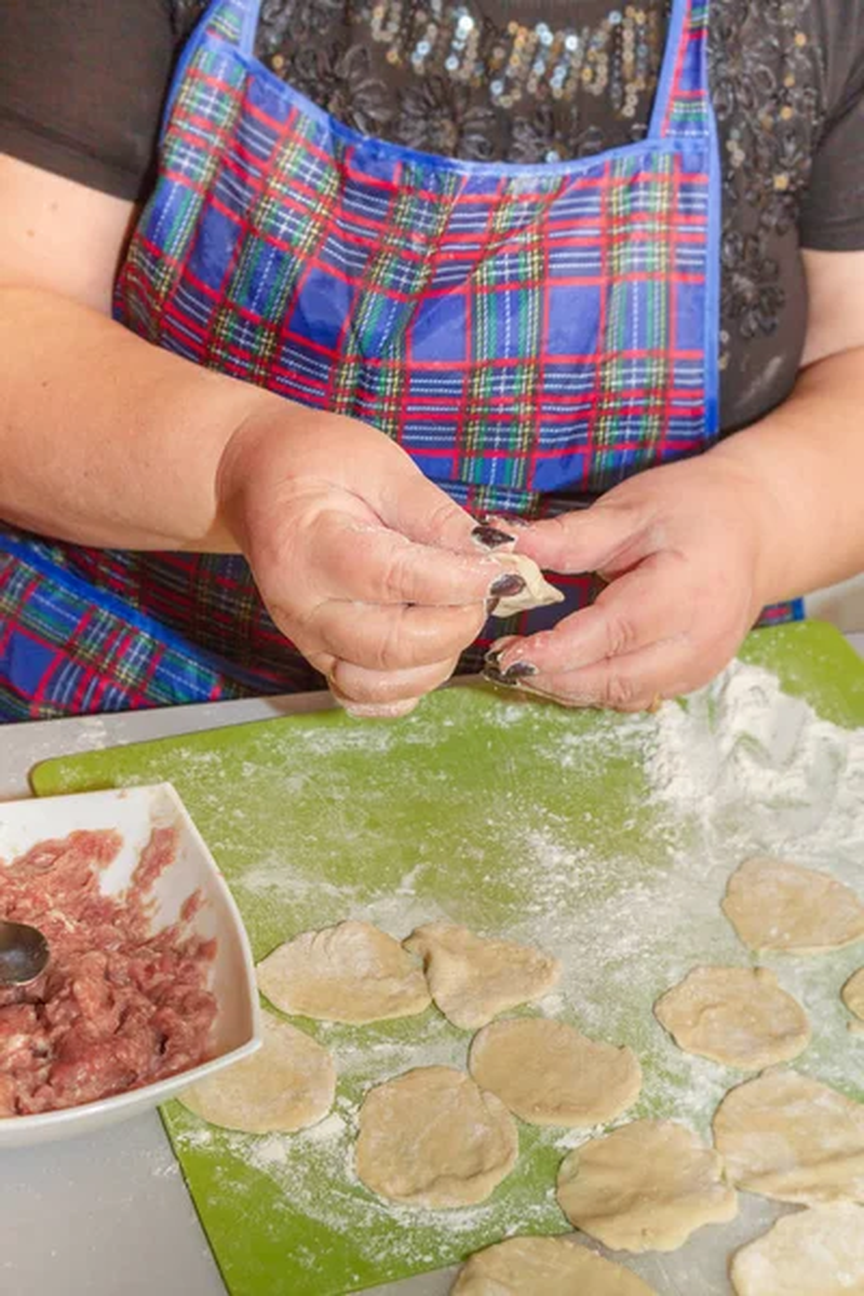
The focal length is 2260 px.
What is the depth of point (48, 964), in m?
0.989
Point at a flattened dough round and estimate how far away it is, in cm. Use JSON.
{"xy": [644, 1186], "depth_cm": 95.5}
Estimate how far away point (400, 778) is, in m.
1.167
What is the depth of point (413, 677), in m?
1.008
